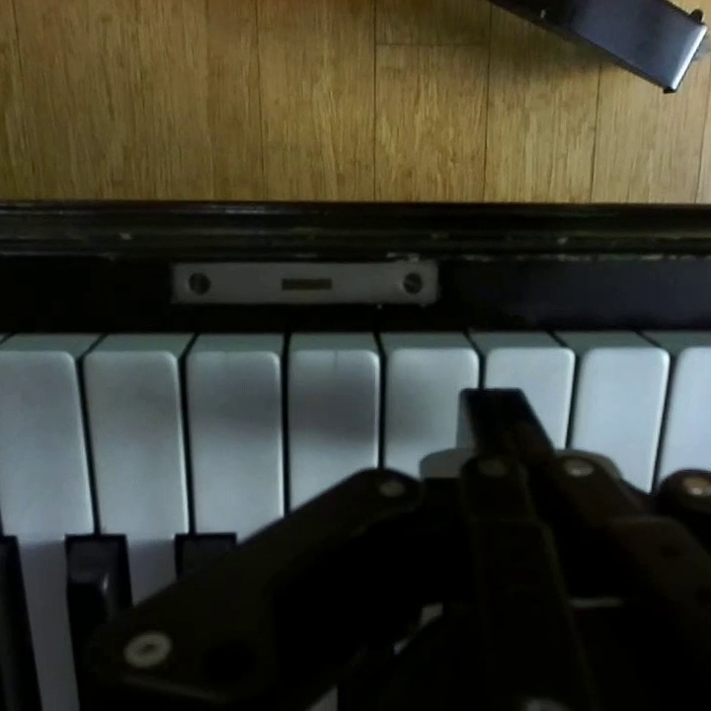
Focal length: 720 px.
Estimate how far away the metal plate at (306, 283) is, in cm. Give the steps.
Physical span ≈ 6.8 cm
Edges: (172, 282), (437, 282)
Span in the image = 437 - 172 = 265 px
Distance = focal length · physical span / span in the image = 720 · 6.8 / 265 = 18.5 cm
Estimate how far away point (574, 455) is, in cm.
13.1
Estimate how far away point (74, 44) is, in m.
0.811
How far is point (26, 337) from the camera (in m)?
0.180
